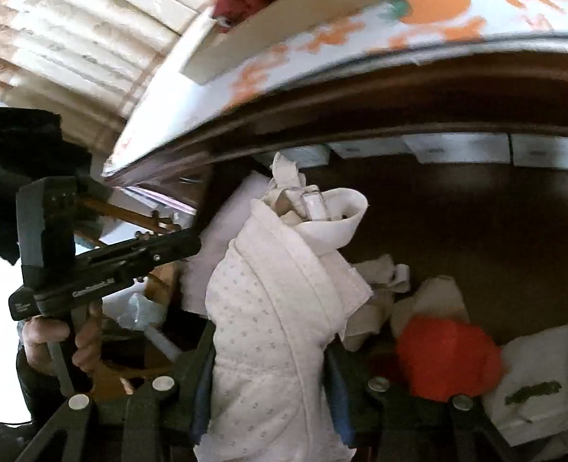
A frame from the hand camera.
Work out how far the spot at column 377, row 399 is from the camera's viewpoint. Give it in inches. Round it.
3 inches
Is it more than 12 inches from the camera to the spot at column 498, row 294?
no
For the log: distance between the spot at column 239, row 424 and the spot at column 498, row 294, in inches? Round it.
8 inches
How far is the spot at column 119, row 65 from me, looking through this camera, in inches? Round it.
35 inches
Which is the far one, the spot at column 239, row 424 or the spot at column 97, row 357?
the spot at column 97, row 357
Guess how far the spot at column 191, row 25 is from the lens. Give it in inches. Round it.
26 inches
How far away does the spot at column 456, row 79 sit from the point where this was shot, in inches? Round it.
4 inches
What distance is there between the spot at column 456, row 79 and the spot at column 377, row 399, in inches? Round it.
5 inches
